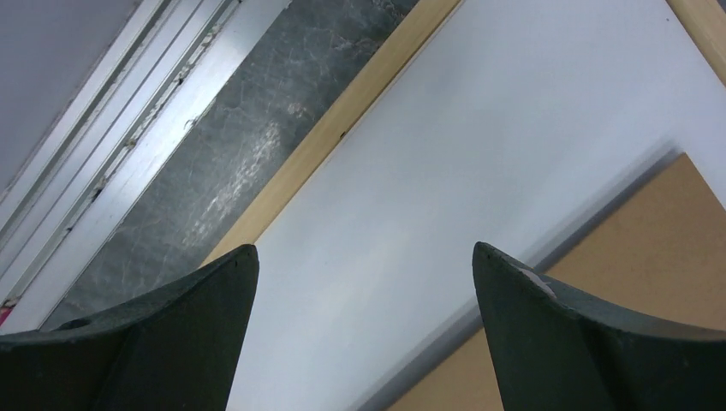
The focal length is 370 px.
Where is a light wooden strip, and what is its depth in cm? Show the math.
Pixel: (294, 167)
Edge pixels: (318, 121), (340, 139)
Size in pixels = sqrt((340 - 318)^2 + (139 - 121)^2) = 28 px
Real size: about 1.6 cm
Distance = focal length * real size / size in pixels = 370 * 1.6 / 28 = 21.1 cm
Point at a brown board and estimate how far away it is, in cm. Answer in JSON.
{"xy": [646, 261], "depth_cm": 27.4}
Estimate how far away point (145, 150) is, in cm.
22.6
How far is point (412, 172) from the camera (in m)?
0.24
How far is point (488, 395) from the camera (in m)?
0.28
